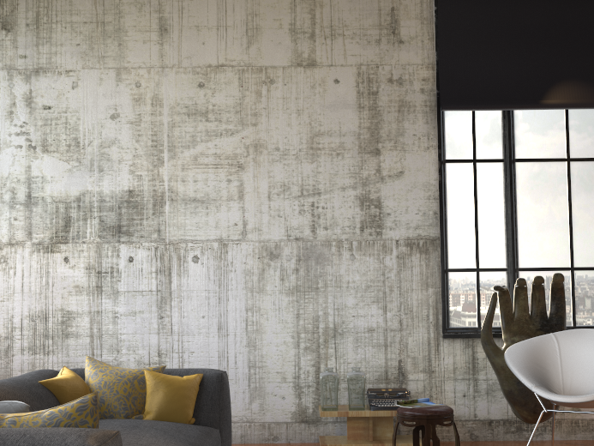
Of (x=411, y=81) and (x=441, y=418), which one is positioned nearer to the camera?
(x=441, y=418)

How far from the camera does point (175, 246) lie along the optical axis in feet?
23.2

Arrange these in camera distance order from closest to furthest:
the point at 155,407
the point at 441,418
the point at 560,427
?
the point at 155,407, the point at 441,418, the point at 560,427

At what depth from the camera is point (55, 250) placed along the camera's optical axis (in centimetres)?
705

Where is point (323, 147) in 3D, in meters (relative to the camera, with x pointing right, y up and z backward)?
(0.25, 0.71, -7.17)

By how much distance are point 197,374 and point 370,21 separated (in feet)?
13.8

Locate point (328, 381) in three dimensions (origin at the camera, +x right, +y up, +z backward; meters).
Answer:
(0.27, -1.34, -6.36)

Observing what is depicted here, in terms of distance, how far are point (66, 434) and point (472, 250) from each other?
5593mm

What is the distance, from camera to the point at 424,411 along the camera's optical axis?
5.42 m

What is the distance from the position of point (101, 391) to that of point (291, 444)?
2882 mm

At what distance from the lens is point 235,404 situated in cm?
688

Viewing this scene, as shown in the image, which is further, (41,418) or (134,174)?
(134,174)

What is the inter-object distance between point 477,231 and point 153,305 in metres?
3.11

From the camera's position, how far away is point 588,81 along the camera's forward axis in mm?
7224

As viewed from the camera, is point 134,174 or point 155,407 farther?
point 134,174

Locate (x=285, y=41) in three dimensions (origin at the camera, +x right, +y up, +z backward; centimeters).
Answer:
(-11, 171, -730)

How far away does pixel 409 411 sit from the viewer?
5.46m

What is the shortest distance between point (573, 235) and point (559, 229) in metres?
0.15

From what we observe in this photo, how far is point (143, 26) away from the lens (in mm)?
7319

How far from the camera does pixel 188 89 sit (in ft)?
23.8

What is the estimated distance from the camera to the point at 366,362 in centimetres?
692

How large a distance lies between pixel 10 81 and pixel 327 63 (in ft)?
9.81

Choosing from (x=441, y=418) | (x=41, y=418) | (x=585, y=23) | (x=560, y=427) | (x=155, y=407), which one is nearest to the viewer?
(x=41, y=418)
